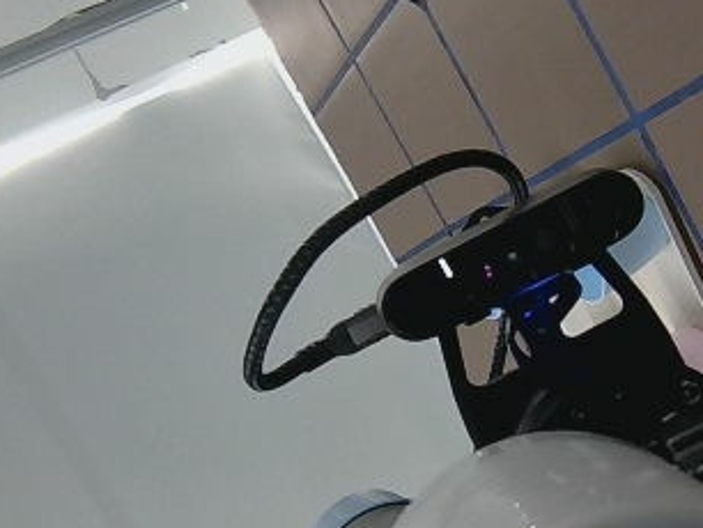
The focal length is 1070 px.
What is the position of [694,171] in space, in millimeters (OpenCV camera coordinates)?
(272, -75, 833)

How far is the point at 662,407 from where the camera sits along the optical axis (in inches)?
11.42

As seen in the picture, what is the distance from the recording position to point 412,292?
32.2cm

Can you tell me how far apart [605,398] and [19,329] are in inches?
88.38

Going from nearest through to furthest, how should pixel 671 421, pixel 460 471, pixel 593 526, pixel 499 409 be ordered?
1. pixel 593 526
2. pixel 460 471
3. pixel 671 421
4. pixel 499 409

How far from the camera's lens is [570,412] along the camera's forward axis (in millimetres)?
293

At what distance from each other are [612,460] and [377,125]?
48.08 inches

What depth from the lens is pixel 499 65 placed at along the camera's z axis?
3.369 feet

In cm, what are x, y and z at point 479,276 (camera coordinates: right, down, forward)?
(3.8, 0.4, 31.8)

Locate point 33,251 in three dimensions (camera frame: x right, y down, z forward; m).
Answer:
(-0.681, -0.022, 2.426)

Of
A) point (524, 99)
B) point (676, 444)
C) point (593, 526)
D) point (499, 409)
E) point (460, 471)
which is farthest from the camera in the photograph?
point (524, 99)

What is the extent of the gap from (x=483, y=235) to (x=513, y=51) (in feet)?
2.330

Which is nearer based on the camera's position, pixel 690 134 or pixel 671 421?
pixel 671 421

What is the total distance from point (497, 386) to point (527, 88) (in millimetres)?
713

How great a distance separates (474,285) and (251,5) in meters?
1.294

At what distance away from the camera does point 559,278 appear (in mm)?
317

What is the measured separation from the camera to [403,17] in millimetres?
1154

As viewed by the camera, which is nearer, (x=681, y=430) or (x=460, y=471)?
(x=460, y=471)

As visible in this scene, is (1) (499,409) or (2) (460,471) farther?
(1) (499,409)

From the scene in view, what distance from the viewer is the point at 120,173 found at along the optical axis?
249.3 cm

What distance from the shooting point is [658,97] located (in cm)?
83.2

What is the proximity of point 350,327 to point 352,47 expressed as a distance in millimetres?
999

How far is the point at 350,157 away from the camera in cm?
149.7
